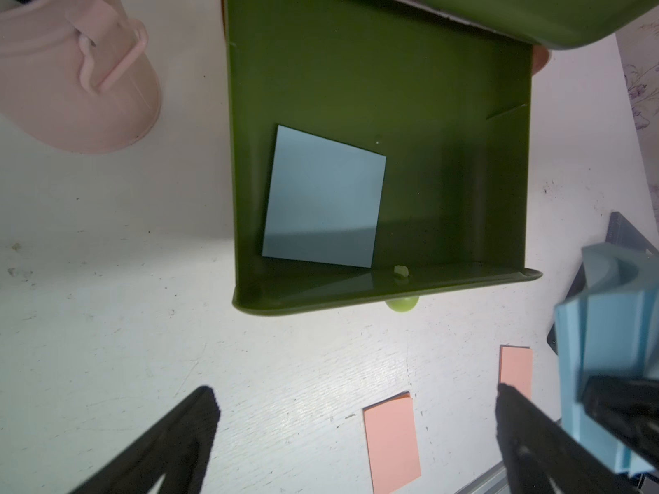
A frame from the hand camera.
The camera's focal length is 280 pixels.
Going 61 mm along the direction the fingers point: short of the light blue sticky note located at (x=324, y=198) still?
yep
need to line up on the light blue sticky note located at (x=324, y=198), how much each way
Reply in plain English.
Needs 25 mm to the left and 30 mm up to point at the light blue sticky note located at (x=324, y=198).
